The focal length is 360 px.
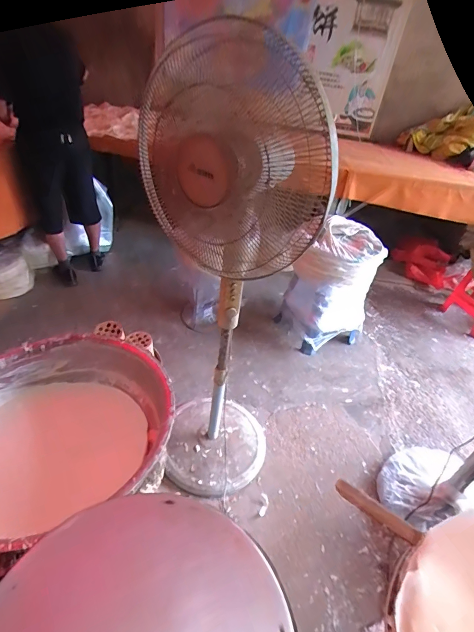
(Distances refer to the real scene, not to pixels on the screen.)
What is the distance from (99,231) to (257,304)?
115.7 centimetres

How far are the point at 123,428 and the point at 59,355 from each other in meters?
0.265

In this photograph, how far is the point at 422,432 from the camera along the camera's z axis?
5.831 feet

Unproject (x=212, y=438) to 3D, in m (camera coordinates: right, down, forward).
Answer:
(-0.102, 0.508, 1.508)

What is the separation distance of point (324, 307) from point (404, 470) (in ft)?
2.742

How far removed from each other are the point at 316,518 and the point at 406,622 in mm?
1015

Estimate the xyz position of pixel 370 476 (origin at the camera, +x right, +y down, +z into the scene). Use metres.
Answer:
(0.554, 0.668, 1.520)

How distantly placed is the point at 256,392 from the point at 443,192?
1.855 meters

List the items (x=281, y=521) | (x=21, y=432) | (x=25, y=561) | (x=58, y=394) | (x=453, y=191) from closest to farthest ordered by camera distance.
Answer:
(x=25, y=561) → (x=21, y=432) → (x=58, y=394) → (x=281, y=521) → (x=453, y=191)

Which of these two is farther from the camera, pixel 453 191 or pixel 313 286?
pixel 453 191

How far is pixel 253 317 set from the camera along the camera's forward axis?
2338 millimetres

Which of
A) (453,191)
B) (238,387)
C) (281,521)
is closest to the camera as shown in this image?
(281,521)

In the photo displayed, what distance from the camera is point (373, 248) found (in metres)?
1.886

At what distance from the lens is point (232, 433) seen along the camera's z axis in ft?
5.090

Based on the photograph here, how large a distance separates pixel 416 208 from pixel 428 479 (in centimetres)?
183.2

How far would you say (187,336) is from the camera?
2.019 m

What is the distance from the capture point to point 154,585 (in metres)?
0.471

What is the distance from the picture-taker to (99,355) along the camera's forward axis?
3.311ft

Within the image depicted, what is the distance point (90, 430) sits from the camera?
38.43 inches

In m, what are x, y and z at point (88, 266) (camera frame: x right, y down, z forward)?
(-1.042, -0.348, 2.563)

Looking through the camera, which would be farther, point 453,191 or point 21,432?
point 453,191

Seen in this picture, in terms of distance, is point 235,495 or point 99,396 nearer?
point 99,396

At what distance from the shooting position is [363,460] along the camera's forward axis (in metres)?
1.588
